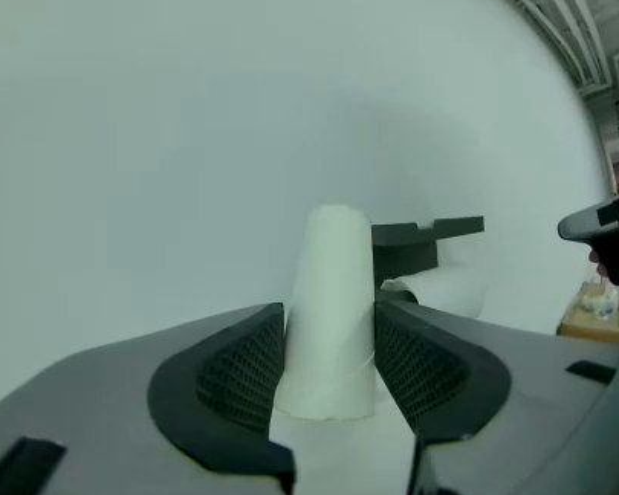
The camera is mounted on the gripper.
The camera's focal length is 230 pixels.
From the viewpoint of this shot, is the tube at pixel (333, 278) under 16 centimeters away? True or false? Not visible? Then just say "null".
True.

